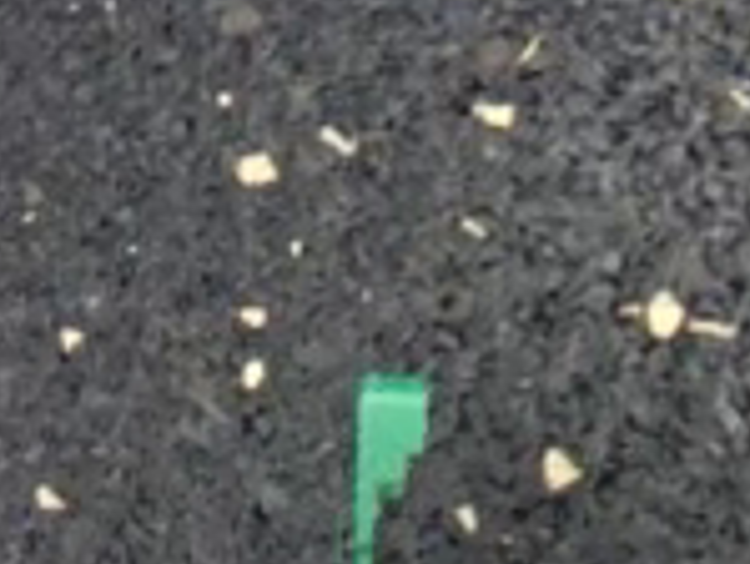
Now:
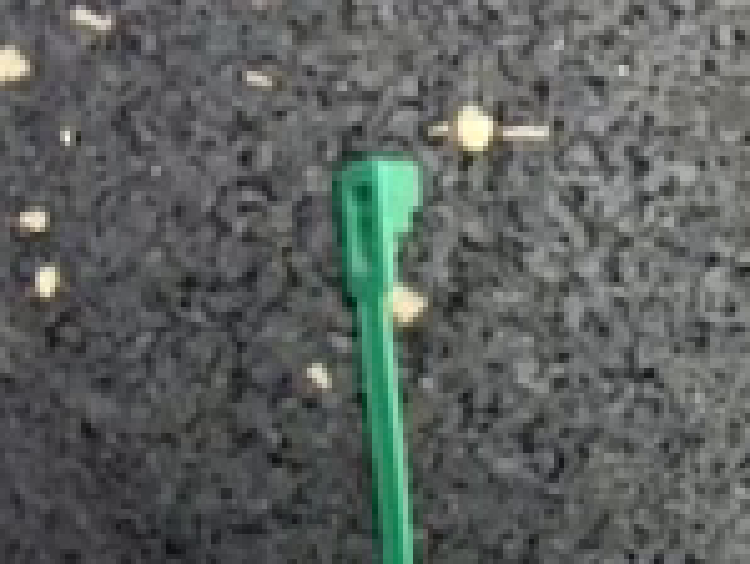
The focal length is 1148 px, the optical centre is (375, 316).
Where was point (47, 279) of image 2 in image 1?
[254, 372]
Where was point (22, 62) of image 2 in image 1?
[271, 169]
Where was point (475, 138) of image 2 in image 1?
[663, 325]
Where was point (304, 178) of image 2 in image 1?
[495, 332]
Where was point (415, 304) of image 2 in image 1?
[568, 473]
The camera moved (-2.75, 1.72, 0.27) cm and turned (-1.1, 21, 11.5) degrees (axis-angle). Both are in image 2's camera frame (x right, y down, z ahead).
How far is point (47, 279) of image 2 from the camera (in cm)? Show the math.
Match in image 1: (254, 372)
Lens distortion: too large to triangulate
Depth by eye ~ 13.1 cm
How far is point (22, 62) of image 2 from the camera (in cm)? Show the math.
Match in image 1: (271, 169)
Lens distortion: too large to triangulate
Depth by eye ~ 13.3 cm
